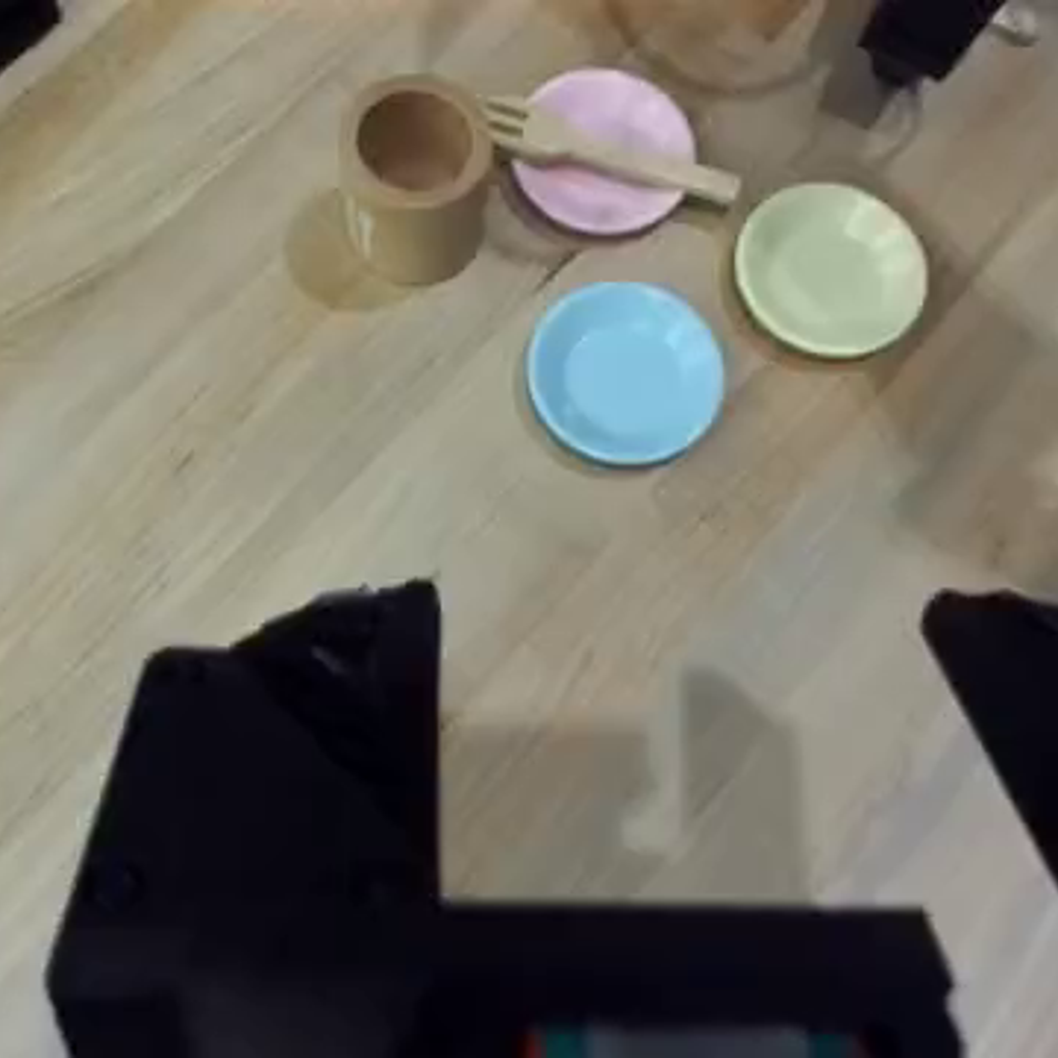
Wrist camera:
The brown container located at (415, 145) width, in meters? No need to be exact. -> 0.05 meters wide.
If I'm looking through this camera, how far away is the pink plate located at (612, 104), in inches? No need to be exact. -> Maybe 18 inches.
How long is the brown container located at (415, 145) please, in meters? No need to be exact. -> 0.08 meters.
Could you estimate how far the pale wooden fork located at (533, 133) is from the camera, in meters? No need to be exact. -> Roughly 0.45 meters.
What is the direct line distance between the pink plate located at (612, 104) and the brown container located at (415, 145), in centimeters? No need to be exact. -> roughly 10 centimeters
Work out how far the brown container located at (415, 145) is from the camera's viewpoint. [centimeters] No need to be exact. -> It's roughly 42 centimeters from the lens.
